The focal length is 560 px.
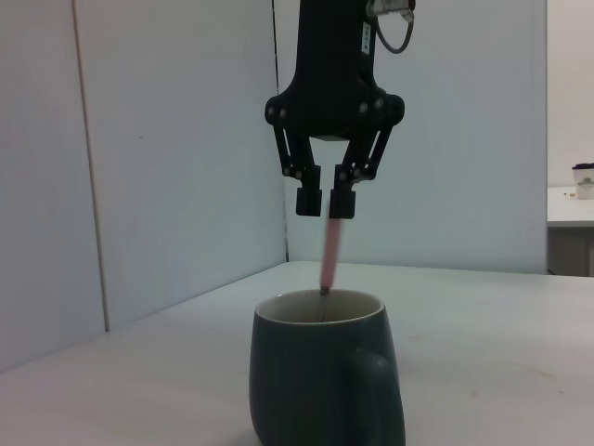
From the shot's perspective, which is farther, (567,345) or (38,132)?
(38,132)

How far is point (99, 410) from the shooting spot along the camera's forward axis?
1.395 feet

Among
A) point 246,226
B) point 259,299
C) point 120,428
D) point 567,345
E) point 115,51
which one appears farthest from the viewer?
point 246,226

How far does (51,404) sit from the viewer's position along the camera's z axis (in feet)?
1.453

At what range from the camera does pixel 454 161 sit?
79.7cm

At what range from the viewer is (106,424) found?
40.2cm

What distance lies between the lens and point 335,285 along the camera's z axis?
2.496ft

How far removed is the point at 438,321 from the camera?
581 millimetres

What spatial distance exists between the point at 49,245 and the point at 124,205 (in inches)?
4.13

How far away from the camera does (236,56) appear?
2.702ft

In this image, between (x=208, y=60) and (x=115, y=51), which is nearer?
(x=115, y=51)

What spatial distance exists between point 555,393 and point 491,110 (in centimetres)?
45.8

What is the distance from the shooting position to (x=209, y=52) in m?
0.770

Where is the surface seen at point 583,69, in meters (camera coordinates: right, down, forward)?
(1.174, -0.627, 2.291)

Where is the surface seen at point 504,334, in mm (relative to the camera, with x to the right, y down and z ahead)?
(199, 101, 532)

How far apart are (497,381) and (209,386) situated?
0.732ft

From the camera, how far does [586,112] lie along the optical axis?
7.563ft

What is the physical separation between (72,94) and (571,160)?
225.3cm

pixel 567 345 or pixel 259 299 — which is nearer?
pixel 567 345

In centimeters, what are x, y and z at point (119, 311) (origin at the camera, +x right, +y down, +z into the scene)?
(-19.2, 9.7, 63.6)

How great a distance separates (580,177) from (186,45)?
176.4 centimetres

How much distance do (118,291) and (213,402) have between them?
10.13 inches

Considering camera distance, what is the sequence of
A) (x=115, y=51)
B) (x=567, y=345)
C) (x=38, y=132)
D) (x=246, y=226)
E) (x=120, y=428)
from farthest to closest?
(x=246, y=226) → (x=115, y=51) → (x=38, y=132) → (x=567, y=345) → (x=120, y=428)
